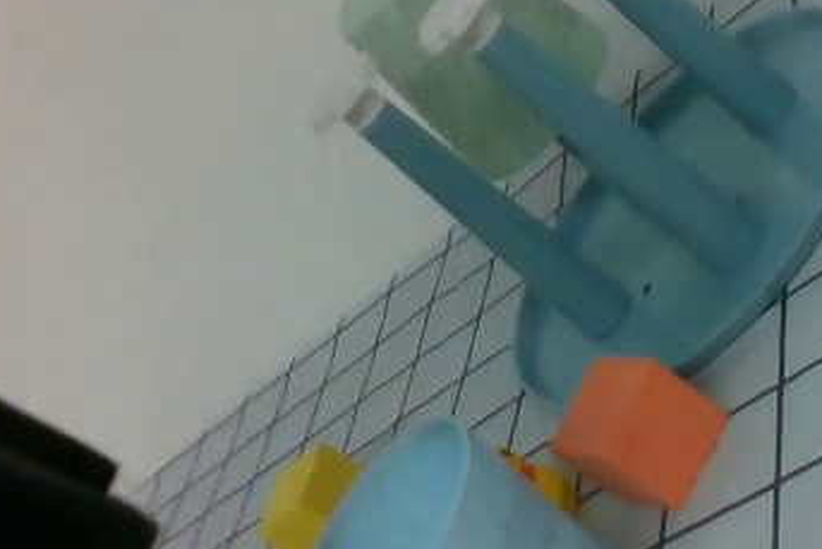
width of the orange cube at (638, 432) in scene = 4.3 centimetres
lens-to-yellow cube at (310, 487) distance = 56.2 centimetres
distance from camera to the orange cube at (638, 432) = 41.6 centimetres
